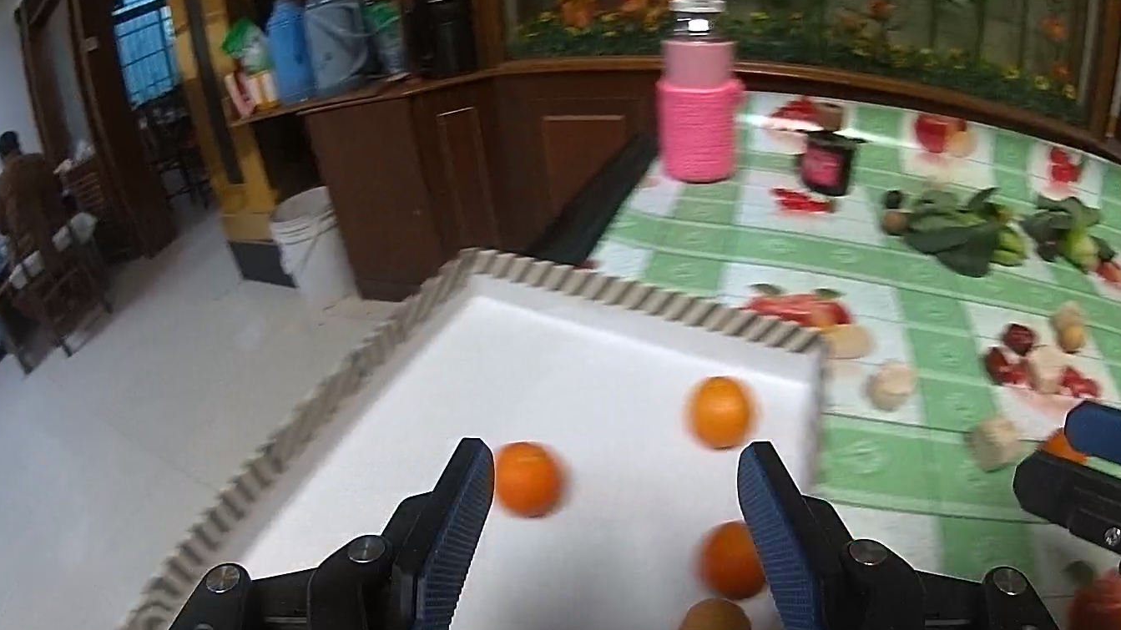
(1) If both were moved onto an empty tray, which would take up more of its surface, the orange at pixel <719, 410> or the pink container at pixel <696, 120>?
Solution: The pink container.
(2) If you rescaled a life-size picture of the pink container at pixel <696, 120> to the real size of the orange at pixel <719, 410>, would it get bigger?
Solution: No.
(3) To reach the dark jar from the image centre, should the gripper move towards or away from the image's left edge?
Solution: Away from.
